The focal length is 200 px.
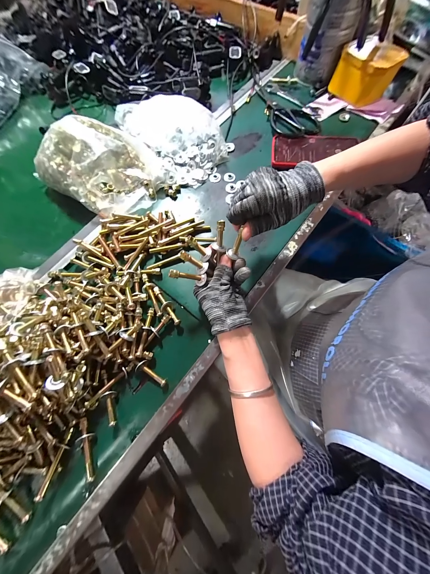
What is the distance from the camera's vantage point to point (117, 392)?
0.281 metres

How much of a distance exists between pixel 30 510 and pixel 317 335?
0.440 m

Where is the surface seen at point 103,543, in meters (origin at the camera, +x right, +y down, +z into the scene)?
(-0.224, 0.514, 0.403)

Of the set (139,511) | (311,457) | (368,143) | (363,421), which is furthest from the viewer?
(139,511)

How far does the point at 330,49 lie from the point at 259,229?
47.9 cm

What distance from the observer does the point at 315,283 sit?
0.458 metres

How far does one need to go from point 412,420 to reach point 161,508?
100.3 cm

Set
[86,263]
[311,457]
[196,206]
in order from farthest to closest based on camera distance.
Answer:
1. [196,206]
2. [86,263]
3. [311,457]

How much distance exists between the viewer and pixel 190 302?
1.031 feet

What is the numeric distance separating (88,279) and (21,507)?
0.942ft

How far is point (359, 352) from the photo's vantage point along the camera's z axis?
18.5 cm

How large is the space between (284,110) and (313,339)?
1.577 ft

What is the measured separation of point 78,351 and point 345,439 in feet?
0.956

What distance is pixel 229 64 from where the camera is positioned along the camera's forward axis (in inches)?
19.10

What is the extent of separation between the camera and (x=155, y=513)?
723 mm

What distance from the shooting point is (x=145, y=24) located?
536 millimetres

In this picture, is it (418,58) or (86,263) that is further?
(418,58)

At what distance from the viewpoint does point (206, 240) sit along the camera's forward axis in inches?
13.43

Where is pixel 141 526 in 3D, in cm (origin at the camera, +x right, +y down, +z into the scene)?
(-24.9, 81.0, 67.9)

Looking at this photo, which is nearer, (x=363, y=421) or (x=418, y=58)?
(x=363, y=421)

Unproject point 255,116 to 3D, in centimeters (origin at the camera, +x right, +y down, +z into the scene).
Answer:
(8.8, -37.0, 43.7)

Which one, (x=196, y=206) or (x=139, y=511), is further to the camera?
(x=139, y=511)

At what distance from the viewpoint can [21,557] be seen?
0.762 ft
